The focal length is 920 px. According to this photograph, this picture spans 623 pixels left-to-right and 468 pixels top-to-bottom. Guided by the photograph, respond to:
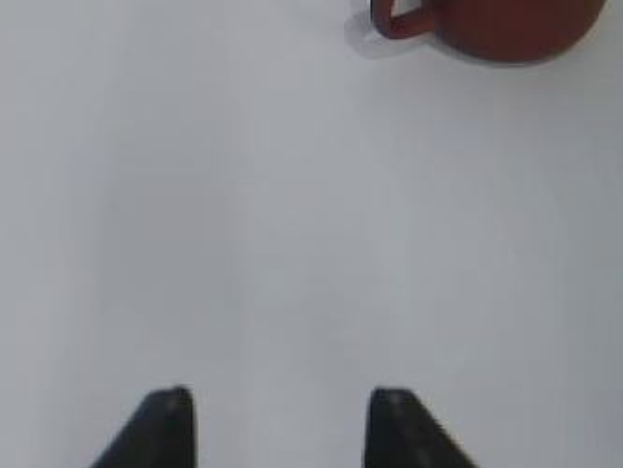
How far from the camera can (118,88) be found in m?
0.434

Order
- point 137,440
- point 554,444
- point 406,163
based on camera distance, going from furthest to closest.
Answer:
1. point 406,163
2. point 554,444
3. point 137,440

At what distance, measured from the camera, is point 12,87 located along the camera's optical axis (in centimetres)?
43.3

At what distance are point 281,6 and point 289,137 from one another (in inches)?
3.93

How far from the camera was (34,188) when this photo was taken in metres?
0.390

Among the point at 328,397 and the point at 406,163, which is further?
the point at 406,163

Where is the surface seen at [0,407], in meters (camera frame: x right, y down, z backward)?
(-0.110, 0.061, -0.322)

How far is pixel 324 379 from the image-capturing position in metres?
0.333

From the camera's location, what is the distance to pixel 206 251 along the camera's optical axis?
1.212 ft

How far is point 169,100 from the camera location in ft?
1.408

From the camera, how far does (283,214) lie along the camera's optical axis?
383mm

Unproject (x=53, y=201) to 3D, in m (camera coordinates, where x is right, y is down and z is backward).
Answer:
(-0.110, -0.014, -0.386)

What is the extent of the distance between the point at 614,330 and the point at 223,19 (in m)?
0.246

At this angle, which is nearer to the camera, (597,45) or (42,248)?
(42,248)

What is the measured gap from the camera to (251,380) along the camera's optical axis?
0.331 m

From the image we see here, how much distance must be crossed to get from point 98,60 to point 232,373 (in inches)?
7.61

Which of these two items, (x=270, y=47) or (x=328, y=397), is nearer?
(x=328, y=397)

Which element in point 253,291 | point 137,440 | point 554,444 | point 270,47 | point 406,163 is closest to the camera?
point 137,440

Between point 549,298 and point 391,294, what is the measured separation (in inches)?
2.33

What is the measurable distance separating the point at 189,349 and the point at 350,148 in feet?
0.406

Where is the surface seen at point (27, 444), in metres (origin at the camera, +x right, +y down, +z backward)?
(-0.097, 0.072, -0.313)

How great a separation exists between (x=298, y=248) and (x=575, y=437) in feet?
0.407

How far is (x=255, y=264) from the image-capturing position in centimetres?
36.6
